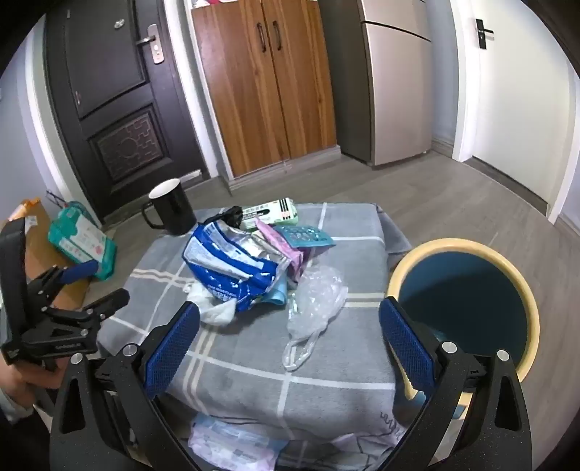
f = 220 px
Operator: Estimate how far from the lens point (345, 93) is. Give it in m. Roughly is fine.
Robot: 0.93 metres
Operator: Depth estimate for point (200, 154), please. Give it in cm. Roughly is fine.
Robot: 131 centimetres
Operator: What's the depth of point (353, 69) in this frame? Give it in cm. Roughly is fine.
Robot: 78 centimetres
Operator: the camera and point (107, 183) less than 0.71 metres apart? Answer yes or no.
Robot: no
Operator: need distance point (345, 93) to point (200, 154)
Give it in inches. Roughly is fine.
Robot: 38 inches
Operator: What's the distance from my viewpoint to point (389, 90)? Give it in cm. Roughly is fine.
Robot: 80 centimetres
